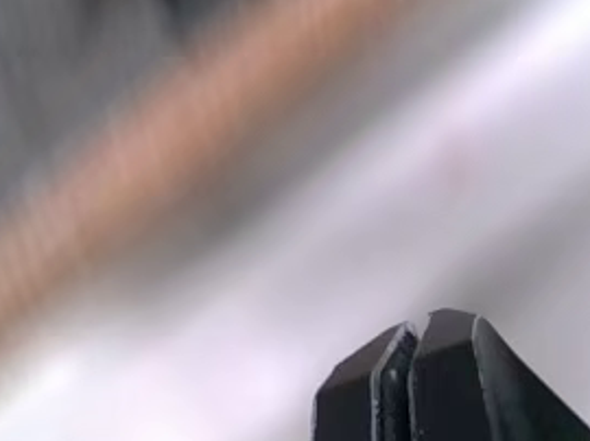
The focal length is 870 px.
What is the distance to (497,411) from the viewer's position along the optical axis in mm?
72

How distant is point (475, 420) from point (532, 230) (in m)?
0.15

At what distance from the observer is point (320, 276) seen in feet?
0.70

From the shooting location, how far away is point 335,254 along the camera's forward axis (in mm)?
216

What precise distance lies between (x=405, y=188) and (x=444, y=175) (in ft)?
0.04

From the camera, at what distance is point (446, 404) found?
7.4 cm

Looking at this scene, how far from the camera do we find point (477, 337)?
0.08m

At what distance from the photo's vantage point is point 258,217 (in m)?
0.22

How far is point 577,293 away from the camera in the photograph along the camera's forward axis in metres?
0.20

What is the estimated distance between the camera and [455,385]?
0.08 m

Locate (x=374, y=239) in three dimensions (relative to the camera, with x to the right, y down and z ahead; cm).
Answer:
(2.0, 0.5, 21.6)

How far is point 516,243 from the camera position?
0.695 ft

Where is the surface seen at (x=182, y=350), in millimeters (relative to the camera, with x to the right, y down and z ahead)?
(-27, 31, 208)

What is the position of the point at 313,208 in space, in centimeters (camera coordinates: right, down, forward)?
(0.5, -0.3, 22.0)
